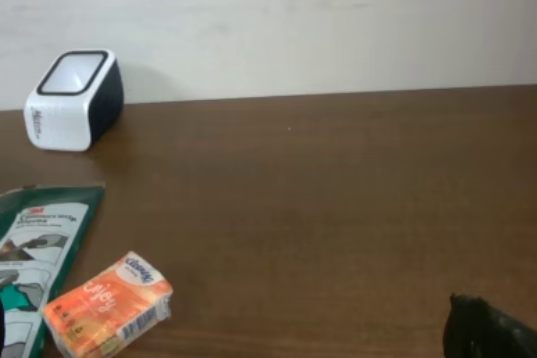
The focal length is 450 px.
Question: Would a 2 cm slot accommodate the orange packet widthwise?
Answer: nope

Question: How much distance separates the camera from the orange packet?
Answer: 28.2 cm

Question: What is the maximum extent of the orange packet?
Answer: 7.6 cm

